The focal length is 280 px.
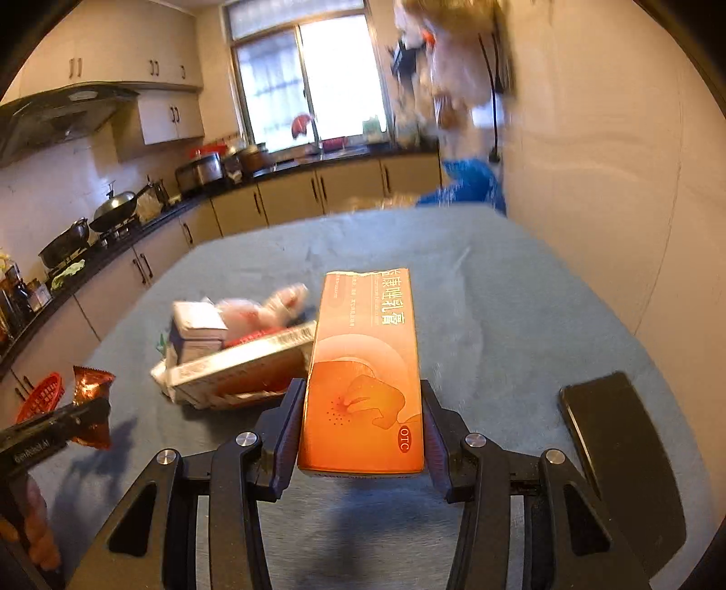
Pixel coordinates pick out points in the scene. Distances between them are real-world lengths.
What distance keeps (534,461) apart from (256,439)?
86 millimetres

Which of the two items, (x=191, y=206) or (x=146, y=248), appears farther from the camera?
(x=191, y=206)

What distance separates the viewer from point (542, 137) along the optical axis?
394mm

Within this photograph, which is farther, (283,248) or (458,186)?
(458,186)

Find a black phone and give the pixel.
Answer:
[617, 454]

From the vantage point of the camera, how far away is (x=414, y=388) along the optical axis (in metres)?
0.101

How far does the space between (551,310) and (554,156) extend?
0.389m

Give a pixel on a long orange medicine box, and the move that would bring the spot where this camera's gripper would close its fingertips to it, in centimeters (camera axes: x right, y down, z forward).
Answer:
[363, 377], offset (0.1, -1.2, -2.4)

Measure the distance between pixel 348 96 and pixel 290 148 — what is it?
607 millimetres

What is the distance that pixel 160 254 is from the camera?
1096mm

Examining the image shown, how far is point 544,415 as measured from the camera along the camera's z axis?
150 mm

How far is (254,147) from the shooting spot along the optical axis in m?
1.619

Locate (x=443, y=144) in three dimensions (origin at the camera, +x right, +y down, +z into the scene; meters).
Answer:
(0.438, -0.857, 1.182)

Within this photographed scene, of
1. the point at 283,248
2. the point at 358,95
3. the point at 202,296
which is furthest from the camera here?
the point at 358,95

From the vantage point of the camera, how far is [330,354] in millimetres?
113

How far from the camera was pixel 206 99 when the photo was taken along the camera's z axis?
1492 mm

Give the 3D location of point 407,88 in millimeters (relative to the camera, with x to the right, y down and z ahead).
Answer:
(331, -1481, 1373)

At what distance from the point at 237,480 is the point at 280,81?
8.199ft

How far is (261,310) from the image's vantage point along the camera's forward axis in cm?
24.9
